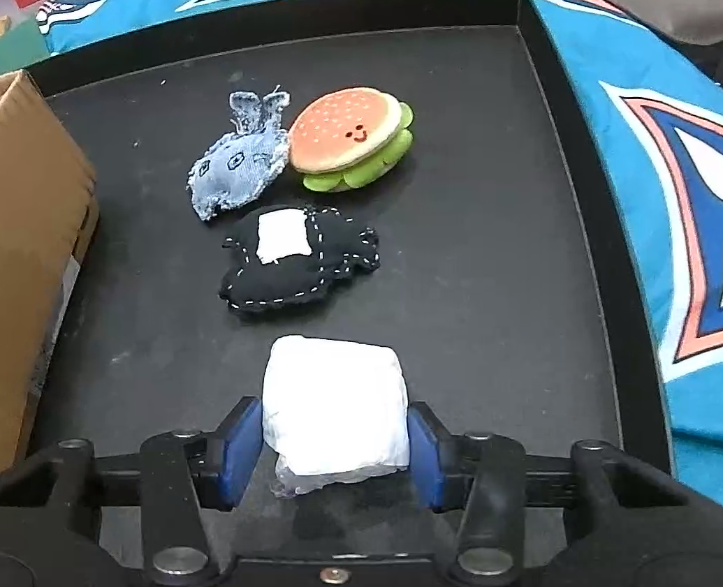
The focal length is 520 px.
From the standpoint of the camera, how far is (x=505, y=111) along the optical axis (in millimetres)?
260

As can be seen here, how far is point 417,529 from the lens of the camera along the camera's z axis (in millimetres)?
164

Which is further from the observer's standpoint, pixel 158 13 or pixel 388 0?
pixel 158 13

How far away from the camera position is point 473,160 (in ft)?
0.805

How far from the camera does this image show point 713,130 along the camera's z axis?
24.0 cm

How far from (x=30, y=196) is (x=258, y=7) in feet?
0.645

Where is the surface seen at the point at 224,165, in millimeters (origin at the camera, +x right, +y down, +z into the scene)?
(-63, -59, 231)

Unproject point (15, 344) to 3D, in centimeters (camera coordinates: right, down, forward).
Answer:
(-13.7, 2.1, 17.4)

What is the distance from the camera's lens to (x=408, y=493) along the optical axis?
172mm

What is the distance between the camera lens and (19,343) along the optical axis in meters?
0.177

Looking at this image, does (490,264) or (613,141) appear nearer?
(490,264)

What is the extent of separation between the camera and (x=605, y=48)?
0.924 feet

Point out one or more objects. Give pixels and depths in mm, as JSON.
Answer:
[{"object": "white wrapped packet", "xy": [334, 404], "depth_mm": 127}, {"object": "black tray", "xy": [564, 215], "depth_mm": 225}]

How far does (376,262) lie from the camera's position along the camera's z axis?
22.0cm

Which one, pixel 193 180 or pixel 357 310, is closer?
pixel 357 310

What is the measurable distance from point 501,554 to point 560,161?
22.1cm

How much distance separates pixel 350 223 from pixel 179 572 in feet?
0.593

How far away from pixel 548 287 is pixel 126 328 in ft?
0.608
